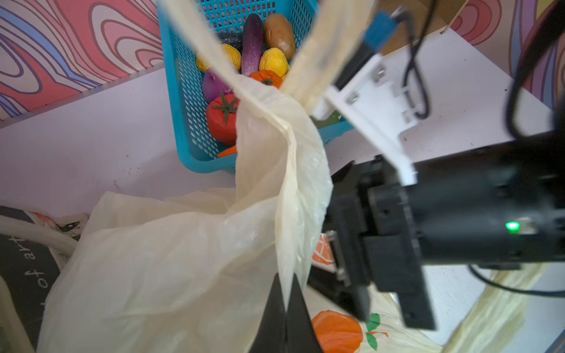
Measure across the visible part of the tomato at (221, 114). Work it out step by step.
Real span ≈ 6.9 cm
Opposite edges: (219, 141), (223, 95)
Span in the image = √((223 − 219)² + (141 − 95)²) = 46 px
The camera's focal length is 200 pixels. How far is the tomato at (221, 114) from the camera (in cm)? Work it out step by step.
Distance from the camera = focal length × real span ÷ span in the image = 200 × 6.9 ÷ 46 = 30.0 cm
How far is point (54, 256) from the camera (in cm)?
21.0
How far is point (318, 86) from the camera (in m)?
0.11
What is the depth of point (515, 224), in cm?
8.8
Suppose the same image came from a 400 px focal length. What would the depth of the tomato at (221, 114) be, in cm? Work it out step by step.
Distance from the camera = focal length × real span ÷ span in the image = 400 × 6.9 ÷ 46 = 60.0 cm
